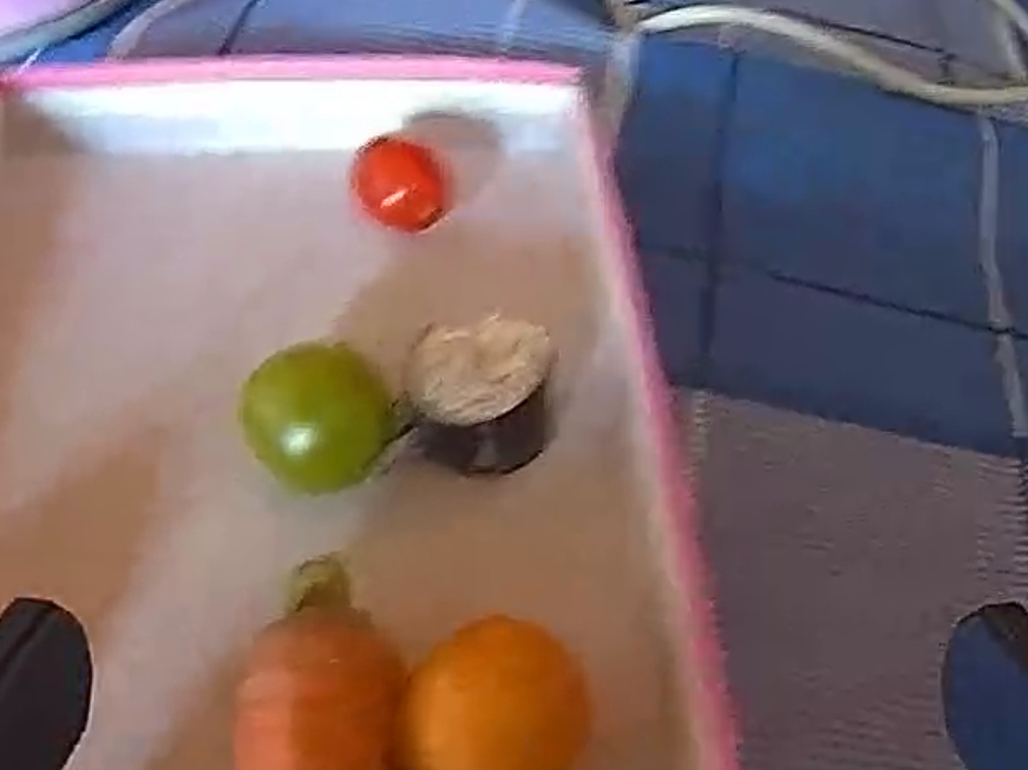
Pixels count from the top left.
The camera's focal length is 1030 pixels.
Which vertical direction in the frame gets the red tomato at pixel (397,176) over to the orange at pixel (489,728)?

Down.

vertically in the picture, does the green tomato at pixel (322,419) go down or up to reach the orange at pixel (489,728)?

Down.

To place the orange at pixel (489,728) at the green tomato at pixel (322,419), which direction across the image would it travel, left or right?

Left.

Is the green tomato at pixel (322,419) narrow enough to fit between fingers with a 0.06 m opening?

Yes.

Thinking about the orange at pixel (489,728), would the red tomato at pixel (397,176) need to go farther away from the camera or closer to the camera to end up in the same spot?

Closer.

